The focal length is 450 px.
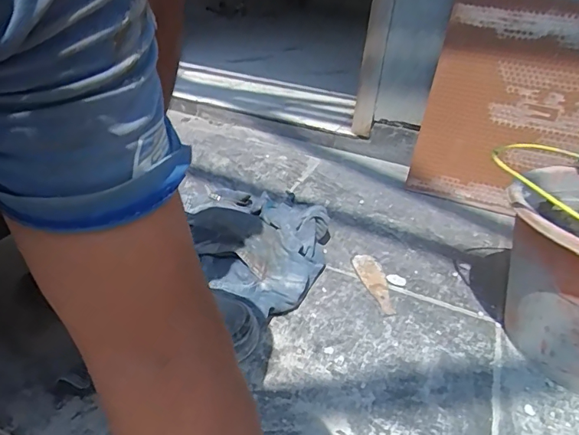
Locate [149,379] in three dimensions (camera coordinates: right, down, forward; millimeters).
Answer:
(-77, 89, 245)

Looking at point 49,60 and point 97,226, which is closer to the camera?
point 49,60

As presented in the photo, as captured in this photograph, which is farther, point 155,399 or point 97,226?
point 155,399

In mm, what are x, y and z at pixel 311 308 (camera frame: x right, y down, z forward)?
(29, 122, 601)

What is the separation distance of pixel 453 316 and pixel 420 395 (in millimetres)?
156

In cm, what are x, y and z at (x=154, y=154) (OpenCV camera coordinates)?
(-6.7, -3.1, 22.0)

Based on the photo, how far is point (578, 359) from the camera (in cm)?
49.1

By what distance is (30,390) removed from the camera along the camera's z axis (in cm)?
46.1

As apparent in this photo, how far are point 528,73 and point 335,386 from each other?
2.243 ft

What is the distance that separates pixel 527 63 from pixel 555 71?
0.049 m

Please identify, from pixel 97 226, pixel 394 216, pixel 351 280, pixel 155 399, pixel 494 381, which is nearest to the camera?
pixel 97 226

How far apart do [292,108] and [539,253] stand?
0.872 m

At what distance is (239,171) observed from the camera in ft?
3.140

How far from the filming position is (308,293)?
62.6cm

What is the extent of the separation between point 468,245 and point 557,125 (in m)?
0.285

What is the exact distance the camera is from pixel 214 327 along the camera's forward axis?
0.265 m

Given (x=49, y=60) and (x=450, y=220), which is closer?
(x=49, y=60)

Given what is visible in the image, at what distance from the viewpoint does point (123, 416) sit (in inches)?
9.83

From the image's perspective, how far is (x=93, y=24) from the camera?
171mm

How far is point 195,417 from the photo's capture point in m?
0.248

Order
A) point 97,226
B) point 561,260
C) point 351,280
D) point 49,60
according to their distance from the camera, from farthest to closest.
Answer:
1. point 351,280
2. point 561,260
3. point 97,226
4. point 49,60

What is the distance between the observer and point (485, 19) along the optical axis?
0.831 m

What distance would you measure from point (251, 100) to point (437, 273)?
77.1 cm
